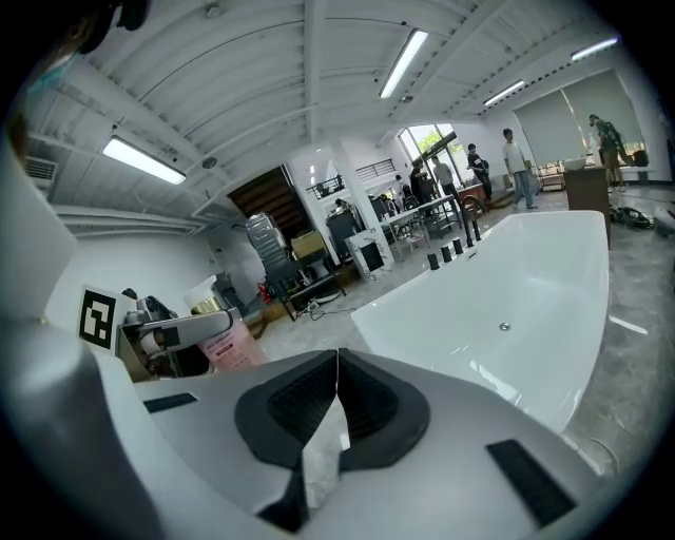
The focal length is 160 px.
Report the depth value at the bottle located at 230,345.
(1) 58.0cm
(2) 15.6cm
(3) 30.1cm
(2) 15.6cm
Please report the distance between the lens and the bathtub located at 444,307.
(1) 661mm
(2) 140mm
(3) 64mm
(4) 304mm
(1) 661mm
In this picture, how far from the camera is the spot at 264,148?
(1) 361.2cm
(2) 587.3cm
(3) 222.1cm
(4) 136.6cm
(3) 222.1cm
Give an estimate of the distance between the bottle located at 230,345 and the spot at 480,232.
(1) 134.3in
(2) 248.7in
(1) 134.3in
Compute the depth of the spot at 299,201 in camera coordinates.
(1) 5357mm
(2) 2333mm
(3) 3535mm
(3) 3535mm
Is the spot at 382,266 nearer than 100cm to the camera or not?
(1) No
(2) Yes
(1) No
